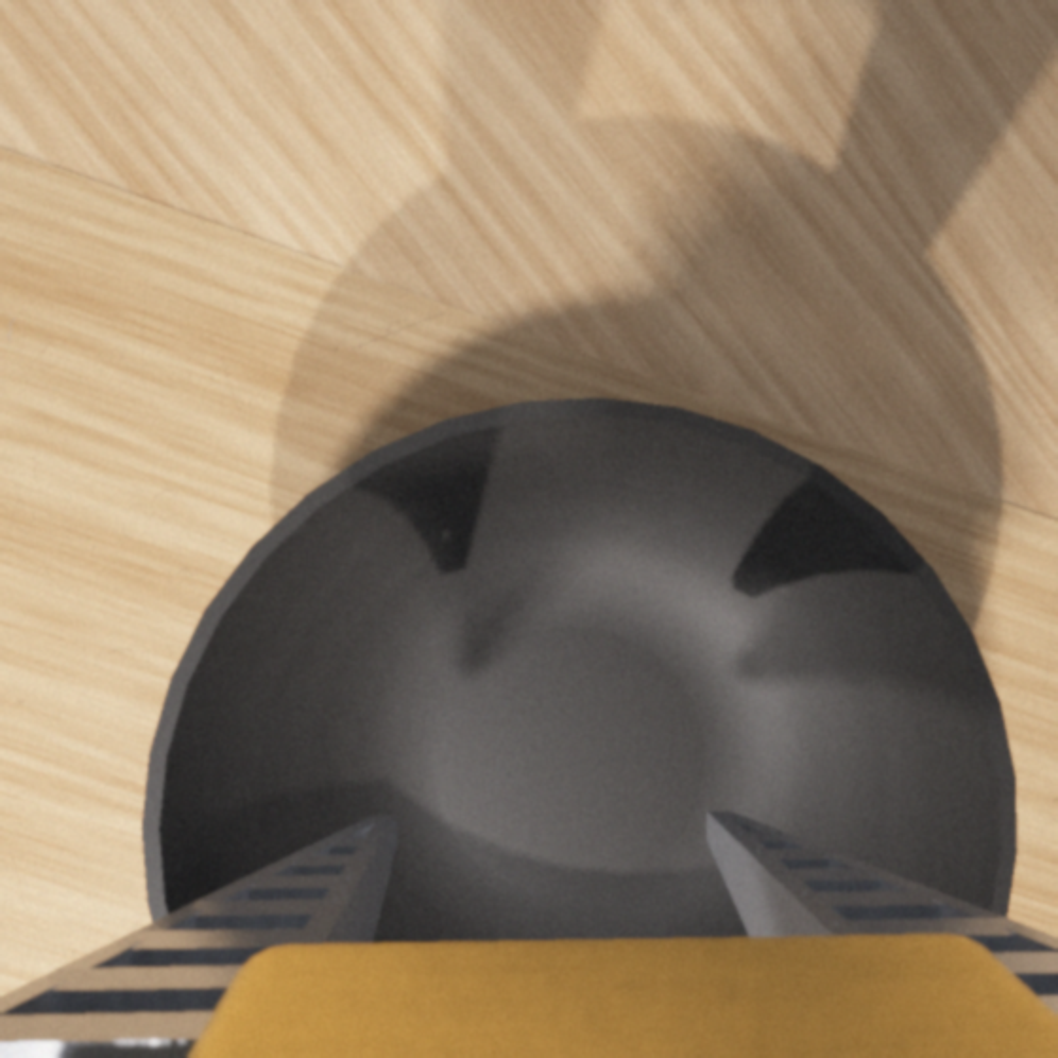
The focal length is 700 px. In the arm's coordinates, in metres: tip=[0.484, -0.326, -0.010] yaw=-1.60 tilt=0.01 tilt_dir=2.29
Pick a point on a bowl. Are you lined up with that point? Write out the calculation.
Bowl: at (579, 682)
Spot straight below the gripper: (544, 754)
Gap right in the image ≈ 0.008 m
Gap up in the image ≈ 0.016 m
Image right, in the arm's axes = (cos(yaw), sin(yaw)) = (cos(-1.60), sin(-1.60)) = (-0.029, -1.000)
Image up, in the arm's axes = (-sin(yaw), cos(yaw)) = (1.000, -0.029)
Move = gap right × image right + gap up × image up = 0.008 × (-0.029, -1.000) + 0.016 × (1.000, -0.029) = (0.016, -0.008) m
Target = tip + move = (0.484, -0.326) + (0.016, -0.008) = (0.500, -0.334) m
Distance to move = √(0.016² + (-0.008)²) = 0.018 m
Lined up (within 0.02 m)? 0.018 < 0.02, so yes
